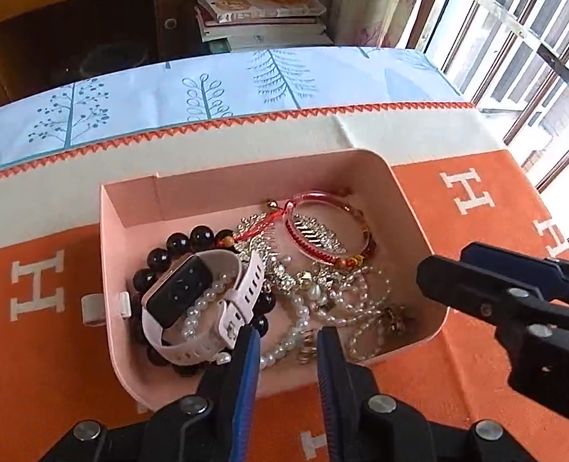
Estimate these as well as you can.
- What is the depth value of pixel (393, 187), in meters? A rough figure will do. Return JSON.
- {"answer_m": 0.22}
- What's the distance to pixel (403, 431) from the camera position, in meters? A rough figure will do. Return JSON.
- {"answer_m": 0.07}
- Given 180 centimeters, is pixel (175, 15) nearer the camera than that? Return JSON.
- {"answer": true}
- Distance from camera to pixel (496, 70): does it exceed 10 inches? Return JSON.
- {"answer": true}
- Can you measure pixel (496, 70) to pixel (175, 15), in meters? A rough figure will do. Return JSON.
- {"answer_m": 0.80}
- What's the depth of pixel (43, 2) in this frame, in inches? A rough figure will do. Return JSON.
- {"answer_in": 24}
